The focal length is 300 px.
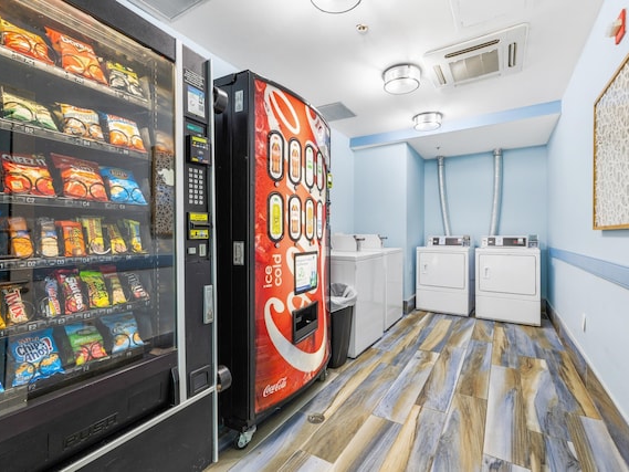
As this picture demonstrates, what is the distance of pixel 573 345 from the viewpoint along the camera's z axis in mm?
2526

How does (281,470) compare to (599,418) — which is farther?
(599,418)

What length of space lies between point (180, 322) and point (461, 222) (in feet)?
15.2

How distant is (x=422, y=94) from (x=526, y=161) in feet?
8.08

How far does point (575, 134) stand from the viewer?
2.54 m

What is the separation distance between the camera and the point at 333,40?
2.19 meters

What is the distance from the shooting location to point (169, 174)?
3.88ft

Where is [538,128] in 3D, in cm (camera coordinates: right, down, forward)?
(272, -130, 357)

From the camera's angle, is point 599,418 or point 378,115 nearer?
point 599,418

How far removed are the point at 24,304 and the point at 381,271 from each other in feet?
9.20

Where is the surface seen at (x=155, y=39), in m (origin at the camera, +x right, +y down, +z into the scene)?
(-0.58, -0.71, 1.10)

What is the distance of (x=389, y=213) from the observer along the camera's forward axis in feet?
14.0

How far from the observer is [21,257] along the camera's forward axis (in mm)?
914

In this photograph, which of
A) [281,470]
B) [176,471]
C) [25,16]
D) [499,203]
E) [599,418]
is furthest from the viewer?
[499,203]

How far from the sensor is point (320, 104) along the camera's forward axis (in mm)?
3292

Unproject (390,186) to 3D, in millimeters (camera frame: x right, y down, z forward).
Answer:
(1098, -715, 4266)

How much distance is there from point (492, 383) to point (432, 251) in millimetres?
2222

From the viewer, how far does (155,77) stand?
1.22m

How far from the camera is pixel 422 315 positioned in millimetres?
4095

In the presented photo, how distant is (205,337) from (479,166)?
4786 mm

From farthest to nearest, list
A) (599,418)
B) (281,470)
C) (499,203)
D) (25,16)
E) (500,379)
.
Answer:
1. (499,203)
2. (500,379)
3. (599,418)
4. (281,470)
5. (25,16)

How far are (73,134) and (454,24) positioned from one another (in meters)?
2.28

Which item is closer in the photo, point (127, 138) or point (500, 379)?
point (127, 138)
